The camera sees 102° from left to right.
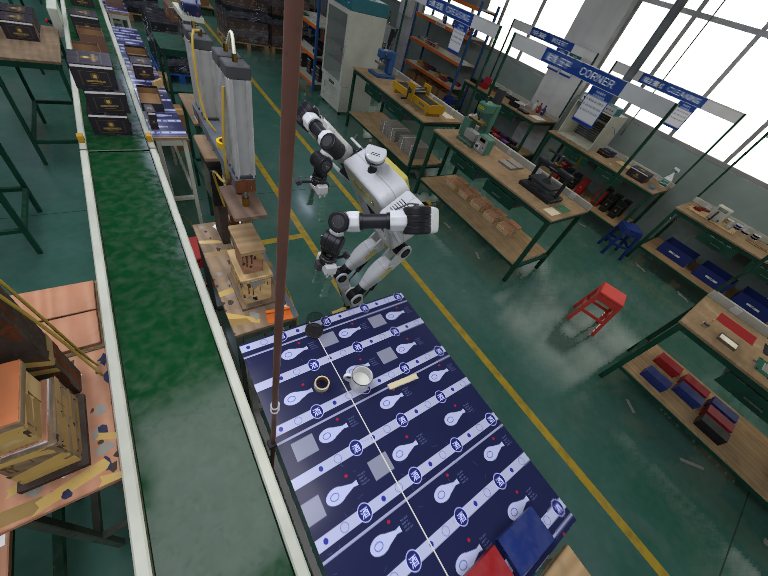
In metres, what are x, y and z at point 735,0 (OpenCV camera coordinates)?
(4.249, -3.475, 3.798)

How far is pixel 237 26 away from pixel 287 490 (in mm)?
8172

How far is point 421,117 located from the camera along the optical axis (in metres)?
3.886

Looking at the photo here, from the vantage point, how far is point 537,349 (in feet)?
9.590

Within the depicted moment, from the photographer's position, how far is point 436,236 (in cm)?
375.0

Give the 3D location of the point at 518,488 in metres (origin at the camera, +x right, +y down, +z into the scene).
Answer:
(0.513, 0.765, 1.199)

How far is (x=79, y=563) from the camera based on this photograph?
1.375 meters

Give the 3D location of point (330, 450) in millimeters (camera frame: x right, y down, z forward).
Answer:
(-191, 582, 1125)

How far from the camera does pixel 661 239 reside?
4756 millimetres

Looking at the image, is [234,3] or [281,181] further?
[234,3]

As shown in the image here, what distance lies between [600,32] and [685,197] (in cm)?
278.7

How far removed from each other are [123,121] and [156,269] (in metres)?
1.303

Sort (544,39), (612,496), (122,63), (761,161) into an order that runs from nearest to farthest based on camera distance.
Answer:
1. (612,496)
2. (122,63)
3. (761,161)
4. (544,39)

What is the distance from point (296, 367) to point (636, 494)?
259.5 cm

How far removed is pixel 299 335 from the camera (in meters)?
1.404

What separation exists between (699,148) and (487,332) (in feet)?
14.402

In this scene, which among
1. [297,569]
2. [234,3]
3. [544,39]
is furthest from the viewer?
[234,3]

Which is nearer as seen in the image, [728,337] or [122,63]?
[728,337]

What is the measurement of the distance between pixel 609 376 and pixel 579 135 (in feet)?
13.959

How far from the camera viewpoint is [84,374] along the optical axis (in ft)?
3.598

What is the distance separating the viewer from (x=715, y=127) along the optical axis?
13.740ft

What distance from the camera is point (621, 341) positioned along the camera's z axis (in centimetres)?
330.3

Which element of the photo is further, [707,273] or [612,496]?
[707,273]
